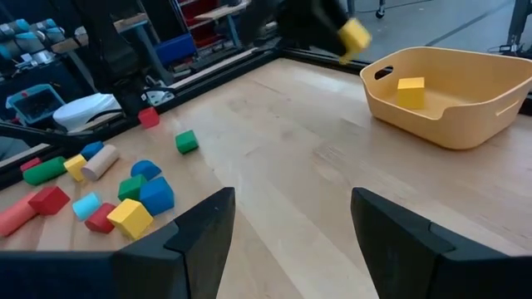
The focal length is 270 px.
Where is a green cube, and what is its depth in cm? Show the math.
Position in the image: (185, 139)
Edge pixels: (176, 146), (195, 138)
Apparent span = sqrt((195 - 176)**2 + (146 - 138)**2) = 21 px
Actual span ~ 3.1 cm
Distance from the camera = focal length * actual span / apparent span = 270 * 3.1 / 21 = 39.9 cm
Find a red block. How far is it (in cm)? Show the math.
Position in the image: (51, 199)
Edge pixels: (40, 192), (58, 210)
Apparent span = sqrt((58 - 40)**2 + (210 - 192)**2) = 25 px
Actual span ~ 3.6 cm
Distance from the camera = focal length * actual span / apparent span = 270 * 3.6 / 25 = 38.9 cm
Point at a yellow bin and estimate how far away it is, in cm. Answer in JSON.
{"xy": [477, 82], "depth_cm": 30.0}
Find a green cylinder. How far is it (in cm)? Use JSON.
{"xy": [51, 169], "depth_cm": 47.0}
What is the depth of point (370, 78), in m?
0.351
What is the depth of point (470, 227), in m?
0.207
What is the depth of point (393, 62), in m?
0.358
